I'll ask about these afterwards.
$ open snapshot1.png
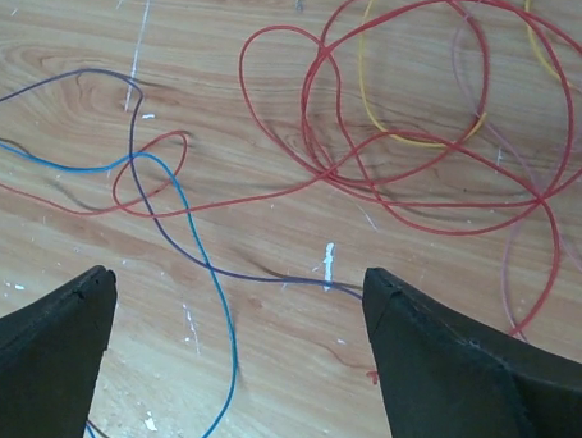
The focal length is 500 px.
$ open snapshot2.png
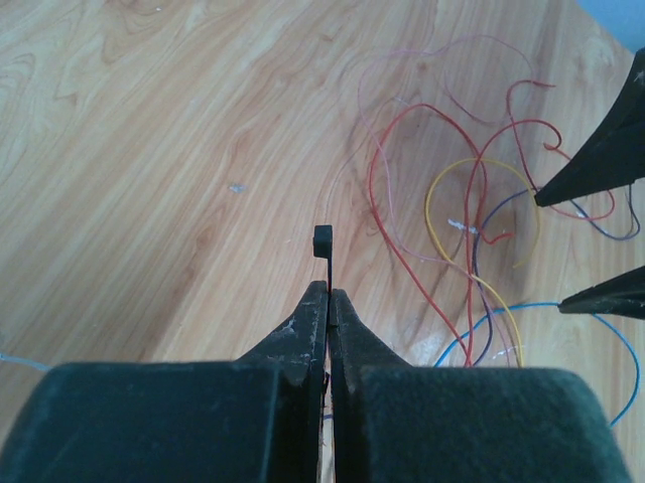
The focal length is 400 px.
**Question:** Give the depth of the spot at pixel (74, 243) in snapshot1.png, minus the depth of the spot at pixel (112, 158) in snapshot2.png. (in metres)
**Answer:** 0.132 metres

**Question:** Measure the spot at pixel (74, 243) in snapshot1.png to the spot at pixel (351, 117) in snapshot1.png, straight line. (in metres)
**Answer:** ~0.201 metres

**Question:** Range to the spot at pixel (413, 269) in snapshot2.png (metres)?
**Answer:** ~0.253 metres

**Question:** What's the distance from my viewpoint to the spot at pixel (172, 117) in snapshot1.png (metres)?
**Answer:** ~0.321 metres

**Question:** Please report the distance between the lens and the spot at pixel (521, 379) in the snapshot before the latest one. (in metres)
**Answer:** ~0.075 metres

